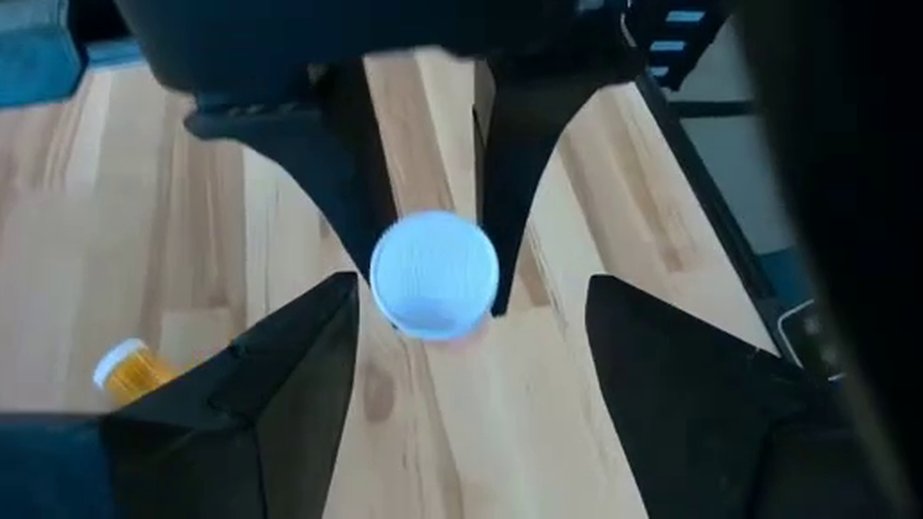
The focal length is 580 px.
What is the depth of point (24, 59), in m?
0.11
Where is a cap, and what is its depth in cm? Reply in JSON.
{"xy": [433, 271], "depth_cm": 11.7}
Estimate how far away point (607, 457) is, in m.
0.30
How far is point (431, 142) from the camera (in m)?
0.41
